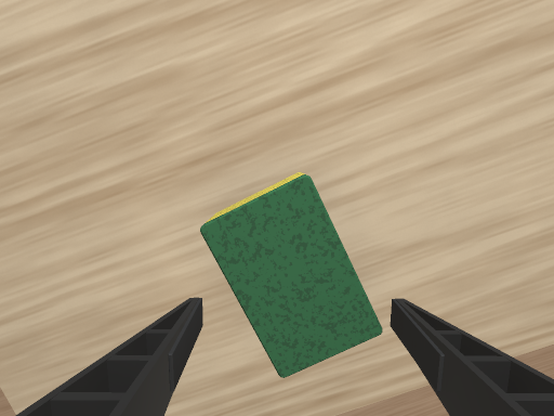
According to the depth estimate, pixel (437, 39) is seventeen centimetres from the camera.
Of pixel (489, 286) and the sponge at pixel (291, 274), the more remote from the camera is pixel (489, 286).
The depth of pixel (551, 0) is seventeen centimetres.
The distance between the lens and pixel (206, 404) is twenty-one centimetres.
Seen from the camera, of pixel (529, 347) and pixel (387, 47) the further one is pixel (529, 347).
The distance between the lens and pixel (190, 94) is seventeen centimetres.
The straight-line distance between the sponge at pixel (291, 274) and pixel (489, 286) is fourteen centimetres.
